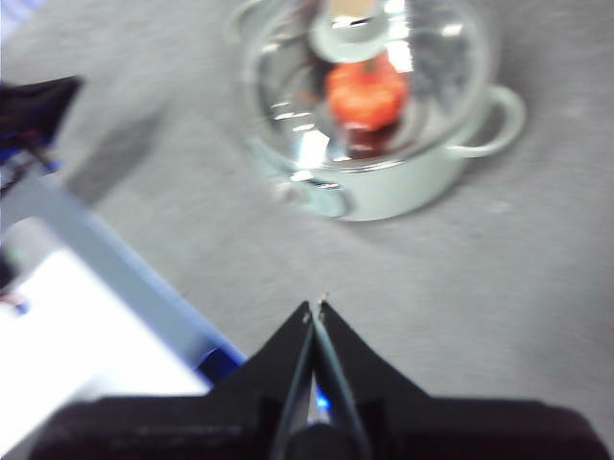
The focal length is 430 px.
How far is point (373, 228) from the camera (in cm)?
48.4
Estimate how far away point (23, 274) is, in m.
0.537
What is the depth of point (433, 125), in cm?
48.2
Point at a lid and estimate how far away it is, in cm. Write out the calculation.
Pixel: (359, 83)
Endpoints: (246, 84), (485, 84)
Size in pixels = 485 - 246 = 239 px
True size ≈ 22.3 cm
Depth = focal length * true size / size in pixels = 430 * 22.3 / 239 = 40.1 cm
